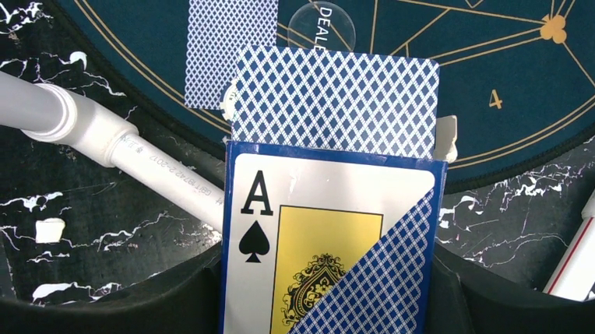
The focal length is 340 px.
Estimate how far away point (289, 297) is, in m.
0.102
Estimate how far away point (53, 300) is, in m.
0.241
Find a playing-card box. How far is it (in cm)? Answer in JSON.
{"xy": [329, 230], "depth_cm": 10.1}
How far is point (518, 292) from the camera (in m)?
0.075
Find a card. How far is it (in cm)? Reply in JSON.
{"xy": [326, 99], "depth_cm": 10.2}
